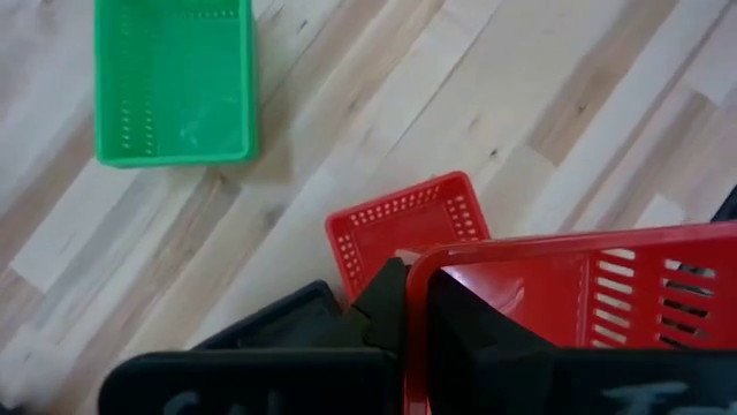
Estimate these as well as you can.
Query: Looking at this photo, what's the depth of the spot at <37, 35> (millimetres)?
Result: Approx. 355 millimeters
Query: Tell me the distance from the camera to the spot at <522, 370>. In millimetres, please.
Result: Approx. 42 millimeters
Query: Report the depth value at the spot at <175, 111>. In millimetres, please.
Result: Approx. 343 millimeters
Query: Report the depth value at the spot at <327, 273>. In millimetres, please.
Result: Approx. 340 millimeters
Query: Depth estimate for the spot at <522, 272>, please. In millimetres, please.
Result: Approx. 154 millimeters
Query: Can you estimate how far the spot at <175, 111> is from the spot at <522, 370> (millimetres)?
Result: Approx. 377 millimeters
